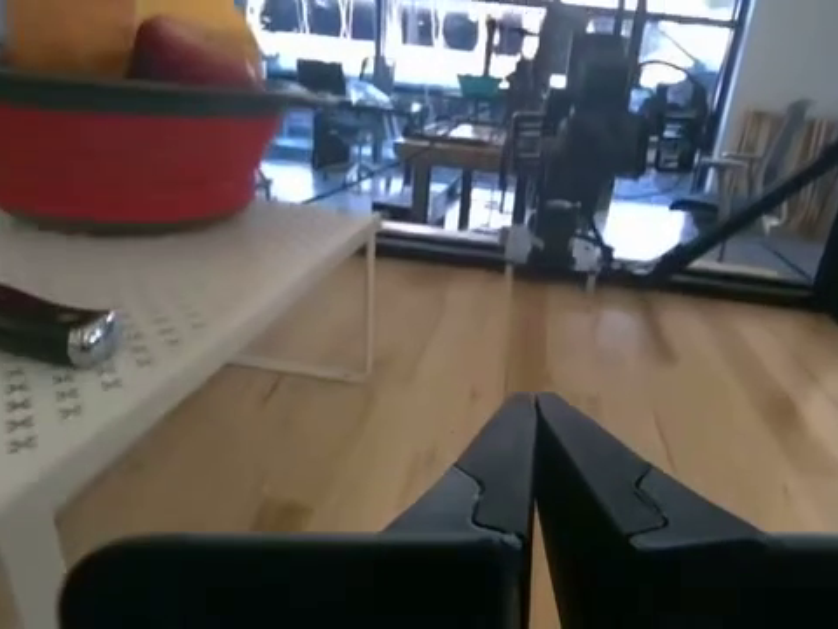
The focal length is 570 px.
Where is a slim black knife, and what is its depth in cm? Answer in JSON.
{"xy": [53, 332], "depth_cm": 18.0}
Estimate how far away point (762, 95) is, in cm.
354.4
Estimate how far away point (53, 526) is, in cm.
14.3
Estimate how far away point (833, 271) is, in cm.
71.3
